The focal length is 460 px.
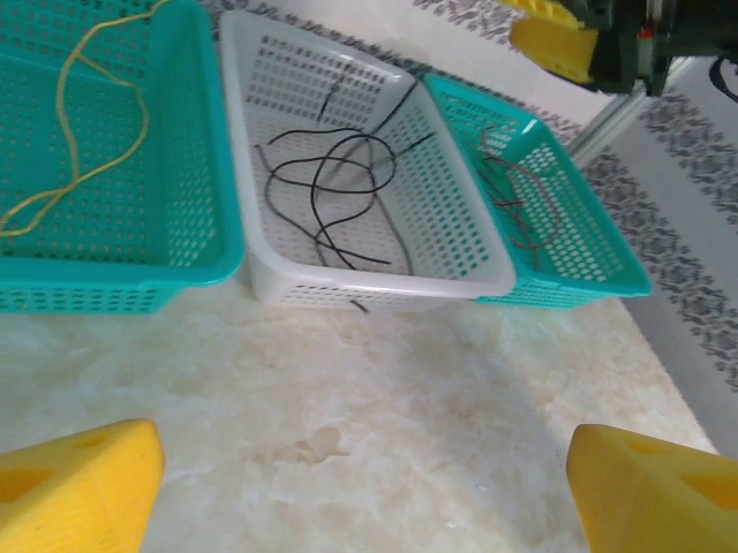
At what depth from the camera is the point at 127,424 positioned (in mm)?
87

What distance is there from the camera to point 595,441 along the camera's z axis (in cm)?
8.5

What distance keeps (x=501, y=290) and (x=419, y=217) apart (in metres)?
0.16

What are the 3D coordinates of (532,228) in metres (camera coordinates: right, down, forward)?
(0.268, -0.081, 0.710)

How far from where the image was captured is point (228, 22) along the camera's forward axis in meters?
0.46

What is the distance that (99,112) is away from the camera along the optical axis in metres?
0.44

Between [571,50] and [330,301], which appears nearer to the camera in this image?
[571,50]

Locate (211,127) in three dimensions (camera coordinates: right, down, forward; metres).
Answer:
(-0.118, -0.121, 0.357)

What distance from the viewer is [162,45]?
0.46 m

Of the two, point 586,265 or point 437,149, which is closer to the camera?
point 437,149

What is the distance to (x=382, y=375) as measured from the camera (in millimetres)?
430

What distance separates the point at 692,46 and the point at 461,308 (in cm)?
34.7

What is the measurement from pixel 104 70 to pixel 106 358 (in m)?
0.31

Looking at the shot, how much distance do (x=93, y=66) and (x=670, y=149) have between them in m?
0.84

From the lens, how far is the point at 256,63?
1.694ft

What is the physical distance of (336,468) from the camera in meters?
0.36

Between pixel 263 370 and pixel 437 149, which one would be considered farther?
pixel 437 149

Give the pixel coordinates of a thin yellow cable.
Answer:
[141, 115]
